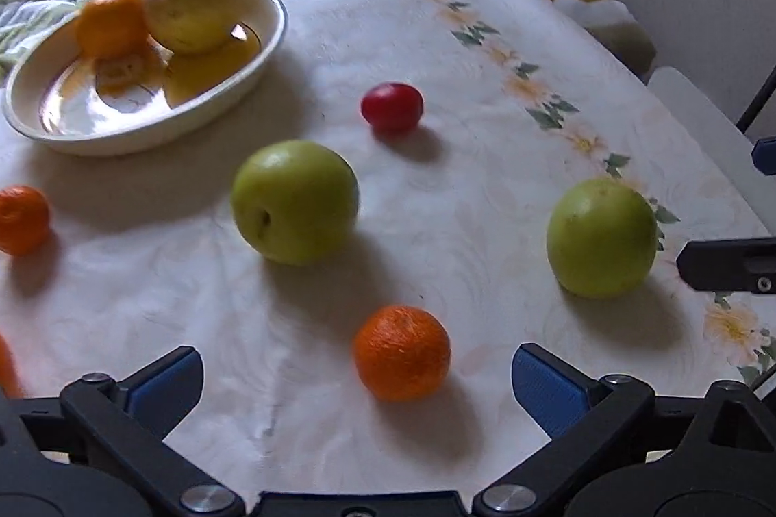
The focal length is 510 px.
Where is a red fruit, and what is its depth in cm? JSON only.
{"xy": [391, 107], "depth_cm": 27.0}
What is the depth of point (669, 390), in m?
0.18
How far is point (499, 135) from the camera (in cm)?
28.3
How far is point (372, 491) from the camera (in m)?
0.17
